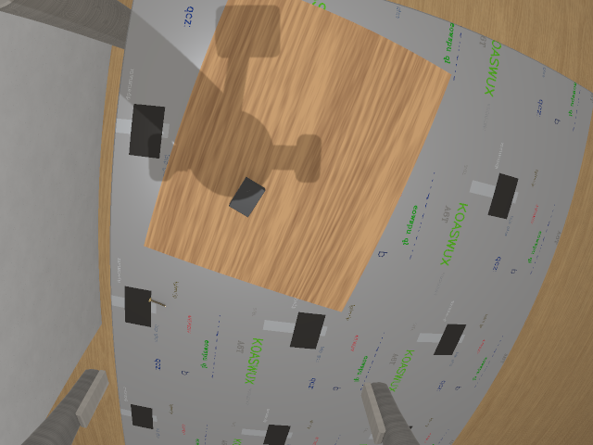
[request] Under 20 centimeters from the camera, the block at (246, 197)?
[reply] nope
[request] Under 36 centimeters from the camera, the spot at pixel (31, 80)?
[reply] nope
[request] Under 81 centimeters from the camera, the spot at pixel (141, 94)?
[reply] yep
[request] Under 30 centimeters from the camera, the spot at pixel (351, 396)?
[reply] nope
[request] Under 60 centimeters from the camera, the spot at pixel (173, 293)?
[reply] yep
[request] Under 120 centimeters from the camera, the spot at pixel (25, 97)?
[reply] yep
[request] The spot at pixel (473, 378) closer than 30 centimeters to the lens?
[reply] nope
